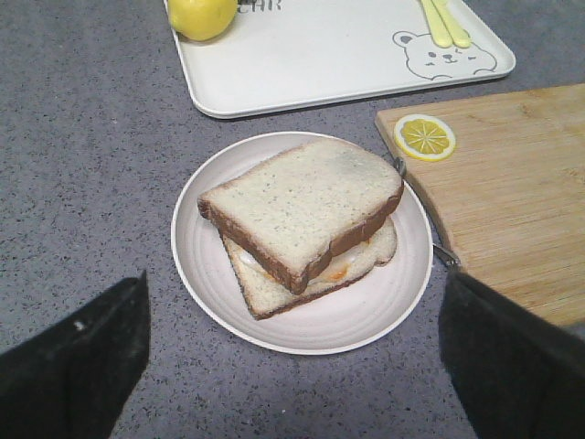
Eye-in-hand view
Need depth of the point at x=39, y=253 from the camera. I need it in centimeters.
33.5 centimeters.
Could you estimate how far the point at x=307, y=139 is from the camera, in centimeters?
Close to 39.9 centimeters.
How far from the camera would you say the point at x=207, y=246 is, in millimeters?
348 millimeters or so.
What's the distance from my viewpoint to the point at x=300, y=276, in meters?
Depth: 0.280 meters.
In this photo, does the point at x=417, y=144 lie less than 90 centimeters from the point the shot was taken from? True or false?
true
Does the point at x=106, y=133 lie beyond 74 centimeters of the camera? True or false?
false
